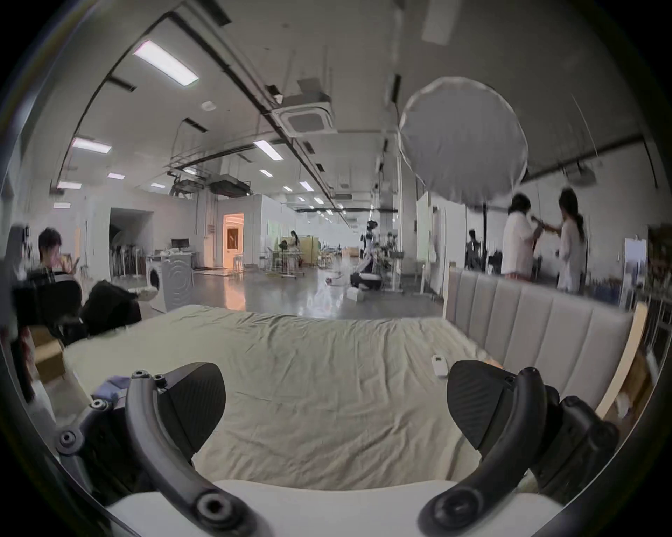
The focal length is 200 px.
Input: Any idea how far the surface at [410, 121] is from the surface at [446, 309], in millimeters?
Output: 1230 mm
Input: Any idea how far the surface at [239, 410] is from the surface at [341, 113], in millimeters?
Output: 6920 mm
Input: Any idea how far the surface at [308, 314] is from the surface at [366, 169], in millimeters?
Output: 7211 mm
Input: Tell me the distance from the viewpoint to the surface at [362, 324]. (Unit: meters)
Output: 1.173 m
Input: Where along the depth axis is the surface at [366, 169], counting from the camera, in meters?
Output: 7.831 m
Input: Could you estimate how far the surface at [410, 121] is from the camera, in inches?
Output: 37.5 in
